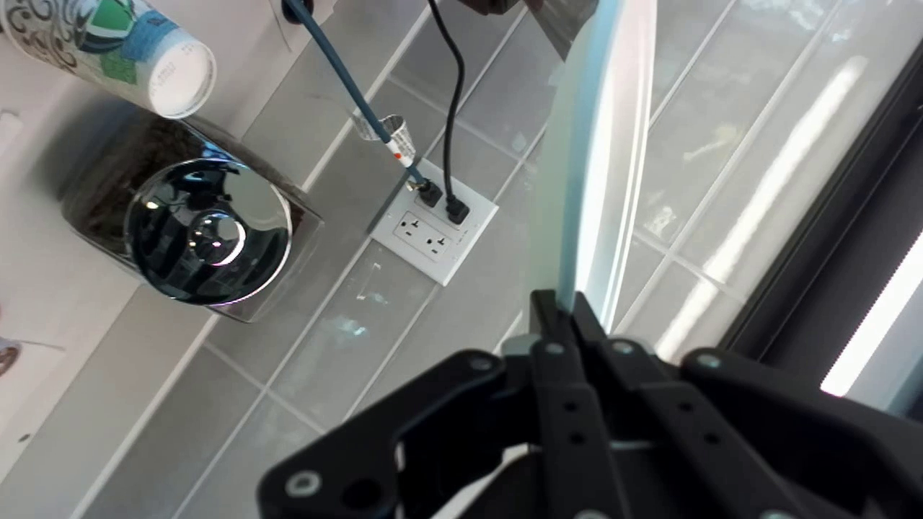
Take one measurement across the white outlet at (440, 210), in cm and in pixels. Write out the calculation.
Actual size ≈ 11.6 cm
Endpoints: (407, 260), (460, 182)
Apparent size = √((460 - 407)² + (260 - 182)²) = 94 px
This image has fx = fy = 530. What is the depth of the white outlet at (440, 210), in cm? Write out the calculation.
Depth = focal length × actual size / apparent size = 530 × 11.6 / 94 = 65.4 cm
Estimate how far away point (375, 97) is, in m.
0.67
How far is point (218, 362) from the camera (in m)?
0.65
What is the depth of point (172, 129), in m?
0.46
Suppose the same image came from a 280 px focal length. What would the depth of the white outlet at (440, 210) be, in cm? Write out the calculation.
Depth = focal length × actual size / apparent size = 280 × 11.6 / 94 = 34.6 cm
